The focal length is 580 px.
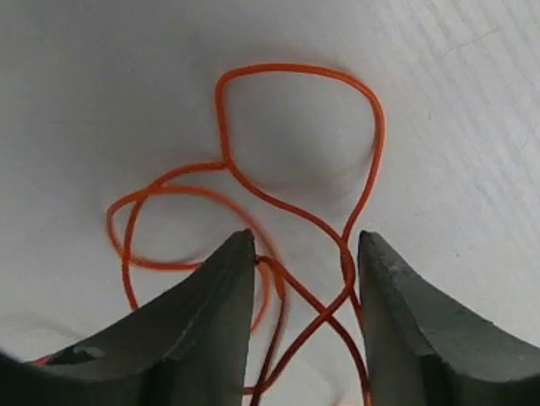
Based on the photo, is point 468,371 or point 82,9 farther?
point 82,9

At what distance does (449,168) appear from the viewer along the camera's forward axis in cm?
15.1

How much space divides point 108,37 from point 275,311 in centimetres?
9.5

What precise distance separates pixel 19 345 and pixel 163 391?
0.137 metres

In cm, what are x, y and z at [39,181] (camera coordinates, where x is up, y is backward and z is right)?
(0.6, -15.0, -5.8)

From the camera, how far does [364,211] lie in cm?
15.8

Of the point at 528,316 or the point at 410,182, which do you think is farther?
the point at 528,316

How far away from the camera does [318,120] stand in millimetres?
141

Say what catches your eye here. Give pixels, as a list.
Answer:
- single orange wire [295, 68]

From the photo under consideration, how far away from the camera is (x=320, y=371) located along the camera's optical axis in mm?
199

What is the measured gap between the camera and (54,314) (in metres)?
0.179

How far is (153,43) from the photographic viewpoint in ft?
0.423

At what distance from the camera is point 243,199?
6.11 inches

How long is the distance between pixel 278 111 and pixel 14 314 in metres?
0.103

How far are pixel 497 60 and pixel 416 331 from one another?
79 millimetres

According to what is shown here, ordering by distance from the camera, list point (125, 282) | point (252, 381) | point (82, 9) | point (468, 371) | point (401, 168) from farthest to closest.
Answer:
point (252, 381)
point (125, 282)
point (401, 168)
point (82, 9)
point (468, 371)

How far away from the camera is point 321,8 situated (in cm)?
12.4

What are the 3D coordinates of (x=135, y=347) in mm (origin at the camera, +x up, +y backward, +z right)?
(-19, -78, -18)
